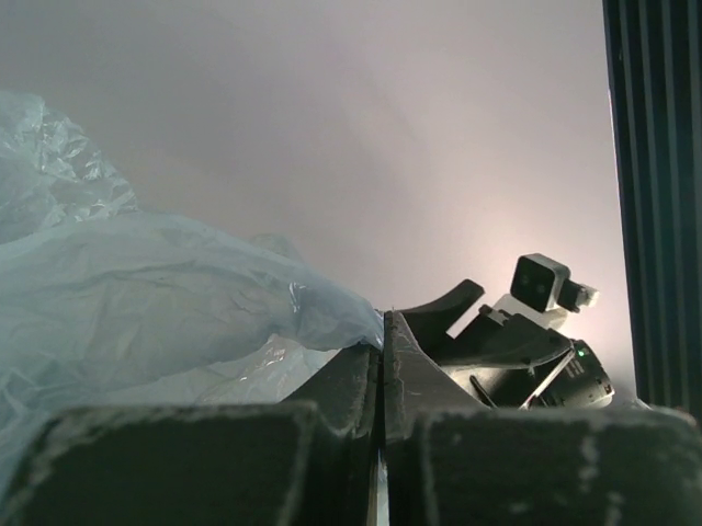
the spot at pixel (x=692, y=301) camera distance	2260 mm
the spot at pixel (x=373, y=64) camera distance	673 mm
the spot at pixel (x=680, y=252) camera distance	2270 mm
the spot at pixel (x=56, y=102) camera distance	667 mm
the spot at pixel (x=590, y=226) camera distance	763 mm
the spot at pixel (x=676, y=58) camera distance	1978 mm
